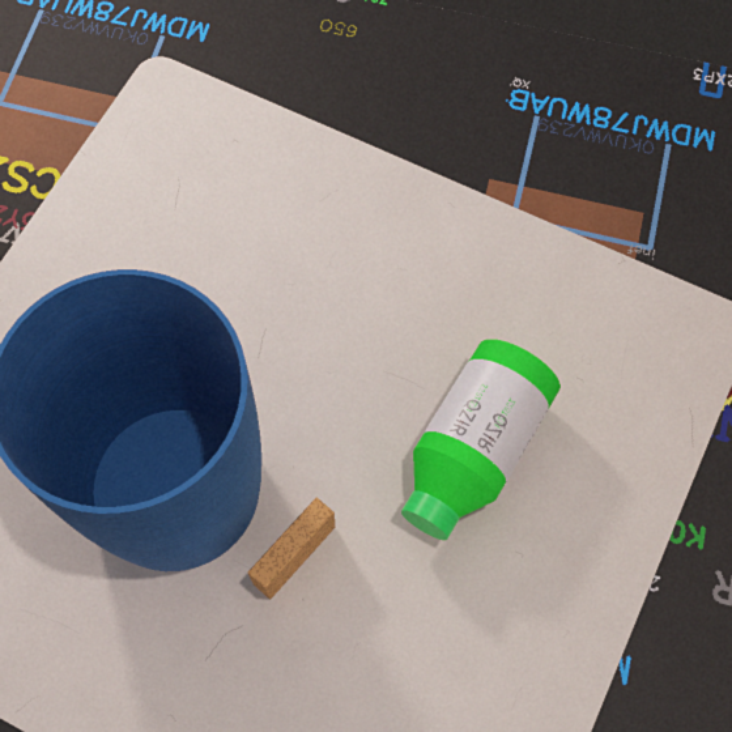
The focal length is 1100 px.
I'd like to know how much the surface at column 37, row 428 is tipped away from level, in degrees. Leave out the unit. 88
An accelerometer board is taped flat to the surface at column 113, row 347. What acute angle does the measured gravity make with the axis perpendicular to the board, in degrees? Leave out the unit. 88
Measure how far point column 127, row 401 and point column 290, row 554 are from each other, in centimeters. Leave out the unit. 13
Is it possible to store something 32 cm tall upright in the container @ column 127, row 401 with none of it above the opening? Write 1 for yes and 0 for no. 0
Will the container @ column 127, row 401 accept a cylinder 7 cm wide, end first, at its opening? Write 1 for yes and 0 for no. 1
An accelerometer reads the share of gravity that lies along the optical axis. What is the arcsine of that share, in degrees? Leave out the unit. 68
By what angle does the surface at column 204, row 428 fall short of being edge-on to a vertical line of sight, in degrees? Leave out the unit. 90
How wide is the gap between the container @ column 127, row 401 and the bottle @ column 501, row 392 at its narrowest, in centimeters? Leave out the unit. 8
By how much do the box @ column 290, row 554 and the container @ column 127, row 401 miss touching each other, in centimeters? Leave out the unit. 2
